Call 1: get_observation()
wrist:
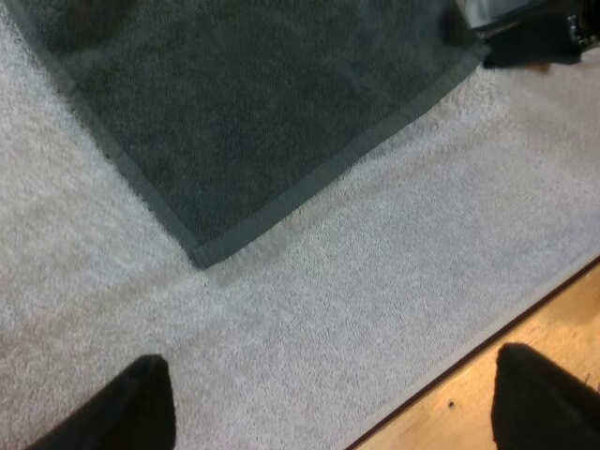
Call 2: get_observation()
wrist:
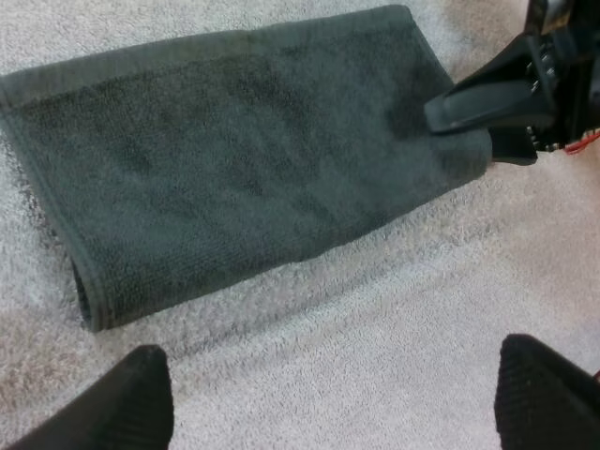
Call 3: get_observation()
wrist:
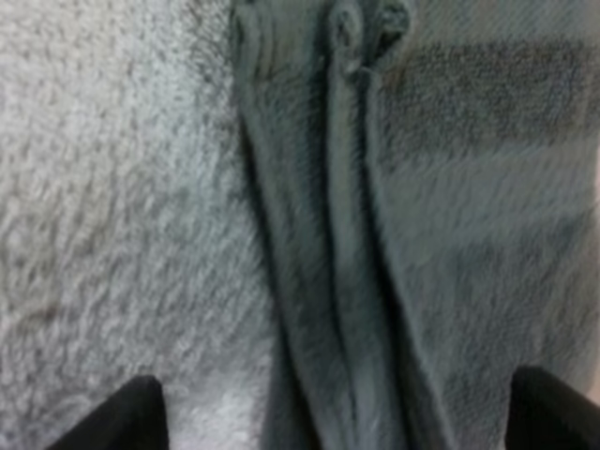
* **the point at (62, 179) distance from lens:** 9.9 cm.
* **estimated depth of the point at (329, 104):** 13.2 cm.
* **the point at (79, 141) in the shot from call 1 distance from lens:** 33.0 cm.
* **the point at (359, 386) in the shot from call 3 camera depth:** 15.0 cm.
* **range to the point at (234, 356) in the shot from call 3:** 13.5 cm.
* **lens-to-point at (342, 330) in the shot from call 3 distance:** 14.2 cm.
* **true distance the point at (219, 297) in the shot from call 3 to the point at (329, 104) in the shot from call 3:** 5.1 cm.
